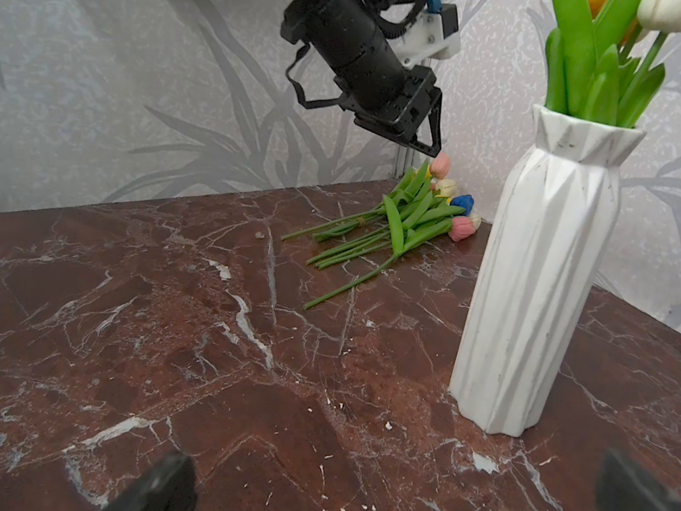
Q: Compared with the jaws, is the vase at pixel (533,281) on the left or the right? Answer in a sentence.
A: I'd say right.
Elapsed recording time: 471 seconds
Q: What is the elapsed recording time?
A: The elapsed recording time is 471 seconds.
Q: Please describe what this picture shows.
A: A white vase containing flowers stands on a reddish-brown marbled surface, with a bunch of colorful tulips lying farther back and a black robotic arm above them.
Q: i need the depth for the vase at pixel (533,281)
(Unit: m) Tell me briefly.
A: About 0.283 m from the camera.
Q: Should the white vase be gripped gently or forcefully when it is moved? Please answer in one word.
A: Gently
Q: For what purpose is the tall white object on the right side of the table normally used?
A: Holding and displaying flowers
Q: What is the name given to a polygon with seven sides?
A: A heptagon
